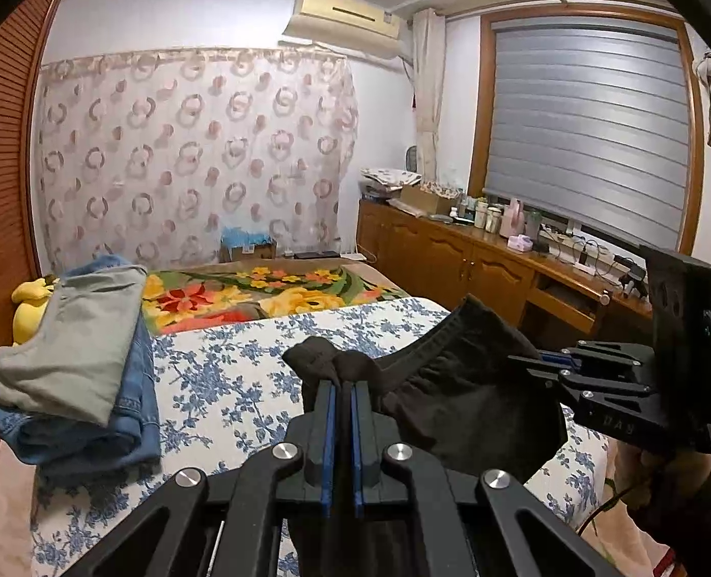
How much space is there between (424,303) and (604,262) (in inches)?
49.95

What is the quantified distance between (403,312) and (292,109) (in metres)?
1.990

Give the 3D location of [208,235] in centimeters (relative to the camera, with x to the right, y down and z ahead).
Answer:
(-99.9, -37.9, 196.5)

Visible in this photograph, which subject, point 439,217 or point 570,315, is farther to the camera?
point 439,217

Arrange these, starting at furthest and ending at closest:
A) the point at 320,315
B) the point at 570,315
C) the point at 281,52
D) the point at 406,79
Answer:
1. the point at 406,79
2. the point at 281,52
3. the point at 570,315
4. the point at 320,315

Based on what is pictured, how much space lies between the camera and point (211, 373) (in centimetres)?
35.1

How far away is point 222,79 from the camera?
164.2cm

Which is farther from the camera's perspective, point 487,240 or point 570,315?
point 487,240

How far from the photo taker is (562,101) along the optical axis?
127.1cm

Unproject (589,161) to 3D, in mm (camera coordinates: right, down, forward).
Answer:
(1230, -697, 1215)

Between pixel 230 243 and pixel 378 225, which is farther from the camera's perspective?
pixel 378 225

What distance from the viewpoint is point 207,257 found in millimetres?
2011

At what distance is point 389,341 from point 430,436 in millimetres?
320

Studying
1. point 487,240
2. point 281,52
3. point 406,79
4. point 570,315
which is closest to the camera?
point 570,315

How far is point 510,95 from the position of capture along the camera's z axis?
1.589 meters

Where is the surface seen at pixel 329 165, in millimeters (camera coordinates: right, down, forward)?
(-186, -920, 2218)

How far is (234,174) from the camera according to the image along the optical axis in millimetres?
1920

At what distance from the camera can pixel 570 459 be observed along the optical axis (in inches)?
10.52

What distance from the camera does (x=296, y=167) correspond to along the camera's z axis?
2.108 metres

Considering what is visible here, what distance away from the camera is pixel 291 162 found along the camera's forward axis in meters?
2.078

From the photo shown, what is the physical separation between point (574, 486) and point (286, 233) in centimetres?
221.3

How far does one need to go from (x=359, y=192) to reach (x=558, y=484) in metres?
2.395

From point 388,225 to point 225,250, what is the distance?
111.4cm
